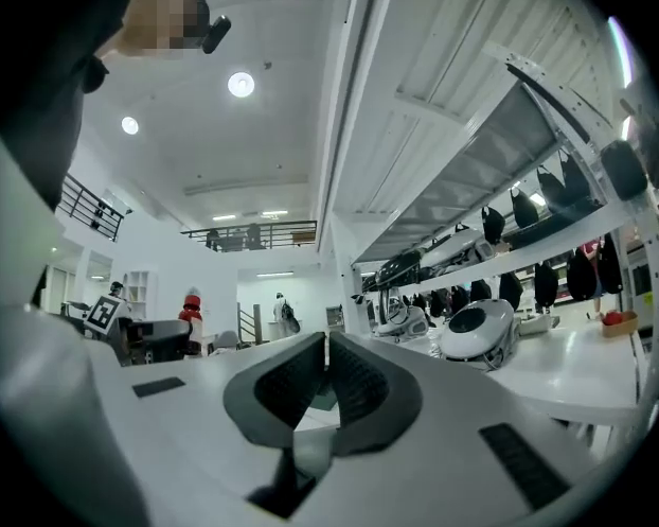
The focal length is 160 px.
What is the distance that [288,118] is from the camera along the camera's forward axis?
10.962ft

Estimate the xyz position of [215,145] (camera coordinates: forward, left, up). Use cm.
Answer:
(362.3, 356.2, 363.4)

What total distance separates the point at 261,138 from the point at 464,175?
5418 millimetres

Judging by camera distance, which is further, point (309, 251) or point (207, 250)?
point (309, 251)

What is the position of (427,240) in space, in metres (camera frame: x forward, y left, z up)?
(1.342, -0.911, 0.211)

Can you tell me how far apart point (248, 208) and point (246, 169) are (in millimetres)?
2363

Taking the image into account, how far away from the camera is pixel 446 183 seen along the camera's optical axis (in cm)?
58.3

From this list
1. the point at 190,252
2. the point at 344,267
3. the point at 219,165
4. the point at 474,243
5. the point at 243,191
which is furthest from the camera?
the point at 243,191

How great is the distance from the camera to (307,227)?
5212 mm

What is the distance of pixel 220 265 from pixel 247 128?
12.886ft

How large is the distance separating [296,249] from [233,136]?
13.135 ft

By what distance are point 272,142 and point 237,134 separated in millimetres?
1094

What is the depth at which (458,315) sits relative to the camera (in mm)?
650

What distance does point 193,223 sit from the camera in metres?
6.33

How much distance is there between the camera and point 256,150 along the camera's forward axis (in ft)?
13.77

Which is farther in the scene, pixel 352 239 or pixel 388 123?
pixel 352 239

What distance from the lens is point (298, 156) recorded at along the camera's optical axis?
4.74 metres

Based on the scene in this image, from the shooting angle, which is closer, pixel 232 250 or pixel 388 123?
pixel 388 123

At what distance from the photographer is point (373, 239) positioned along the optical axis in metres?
1.20

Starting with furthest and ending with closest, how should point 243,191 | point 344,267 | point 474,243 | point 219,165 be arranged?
point 243,191 → point 219,165 → point 344,267 → point 474,243

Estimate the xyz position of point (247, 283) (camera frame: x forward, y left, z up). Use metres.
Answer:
(5.240, 2.876, -0.722)

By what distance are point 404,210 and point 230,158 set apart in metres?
6.03

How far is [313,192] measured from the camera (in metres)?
6.13
